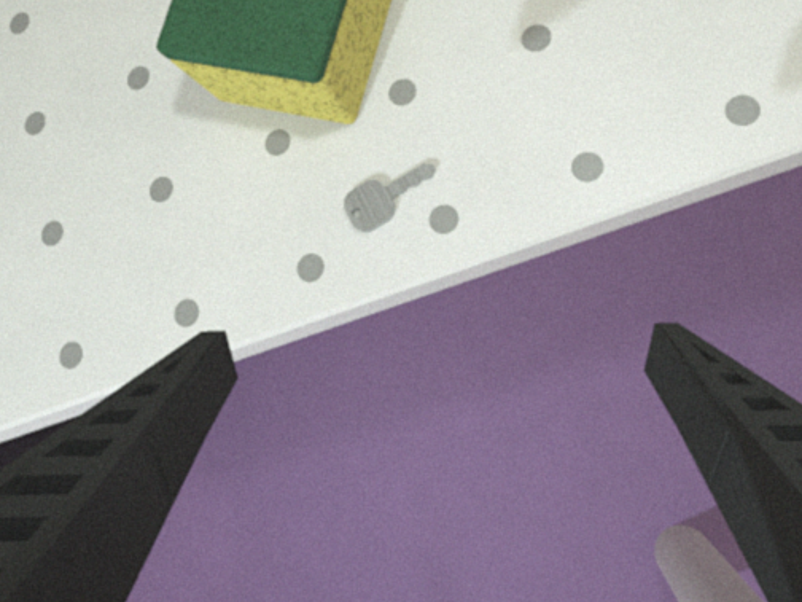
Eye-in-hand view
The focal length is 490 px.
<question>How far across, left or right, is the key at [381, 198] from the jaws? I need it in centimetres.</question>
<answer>Looks like 2.4 cm left.</answer>
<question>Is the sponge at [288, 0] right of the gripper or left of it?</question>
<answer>For the sponge at [288, 0], it's left.</answer>
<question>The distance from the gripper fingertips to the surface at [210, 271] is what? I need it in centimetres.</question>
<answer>It measures 14.7 cm.</answer>
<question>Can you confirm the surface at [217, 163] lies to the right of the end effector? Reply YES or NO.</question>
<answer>NO.</answer>
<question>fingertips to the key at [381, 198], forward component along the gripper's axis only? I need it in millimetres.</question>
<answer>105 mm more.</answer>
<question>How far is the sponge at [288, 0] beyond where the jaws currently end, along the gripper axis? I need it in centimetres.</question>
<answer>11.8 cm from the fingertips.</answer>
